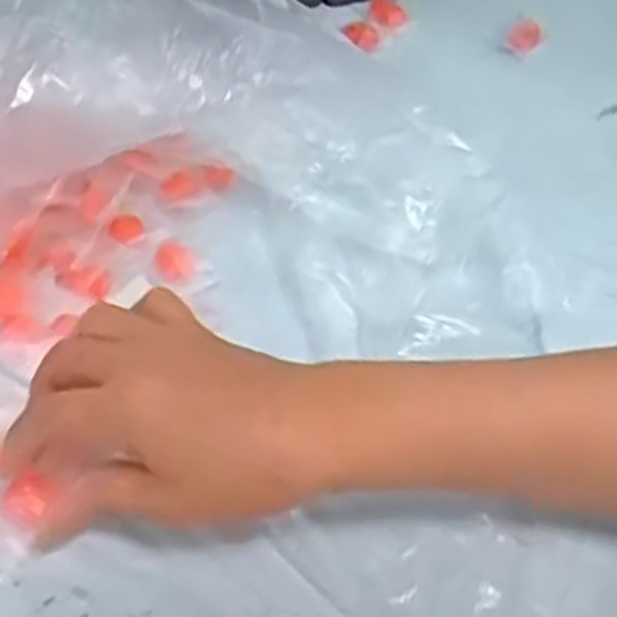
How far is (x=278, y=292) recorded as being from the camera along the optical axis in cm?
51.8

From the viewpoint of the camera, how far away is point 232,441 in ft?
1.191

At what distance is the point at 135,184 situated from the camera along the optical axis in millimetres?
558

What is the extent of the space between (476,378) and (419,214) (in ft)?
0.571

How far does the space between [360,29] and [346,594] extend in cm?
45.6

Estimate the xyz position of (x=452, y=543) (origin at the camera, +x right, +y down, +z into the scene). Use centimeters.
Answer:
(6.1, 9.9, 41.4)

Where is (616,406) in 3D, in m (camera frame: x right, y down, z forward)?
(0.120, 0.038, 0.375)

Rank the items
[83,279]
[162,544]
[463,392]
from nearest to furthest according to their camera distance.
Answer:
[463,392]
[162,544]
[83,279]

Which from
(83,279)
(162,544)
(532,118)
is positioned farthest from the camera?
(532,118)

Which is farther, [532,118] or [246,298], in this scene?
[532,118]

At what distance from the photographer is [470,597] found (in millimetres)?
398

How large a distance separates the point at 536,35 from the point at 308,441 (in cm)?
50.5

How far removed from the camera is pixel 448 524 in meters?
0.418

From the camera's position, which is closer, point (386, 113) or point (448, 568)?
point (448, 568)

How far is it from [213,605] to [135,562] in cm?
3.8

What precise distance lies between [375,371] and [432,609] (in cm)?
9.9

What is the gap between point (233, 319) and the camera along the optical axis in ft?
1.695

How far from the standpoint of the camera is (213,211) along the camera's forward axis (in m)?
0.563

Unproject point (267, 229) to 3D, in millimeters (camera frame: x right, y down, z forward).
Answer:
(-24, -46, 556)

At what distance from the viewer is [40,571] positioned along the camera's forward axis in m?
0.403

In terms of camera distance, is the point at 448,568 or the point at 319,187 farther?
the point at 319,187

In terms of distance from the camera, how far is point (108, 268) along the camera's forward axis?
0.514 metres

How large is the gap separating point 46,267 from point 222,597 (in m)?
0.196
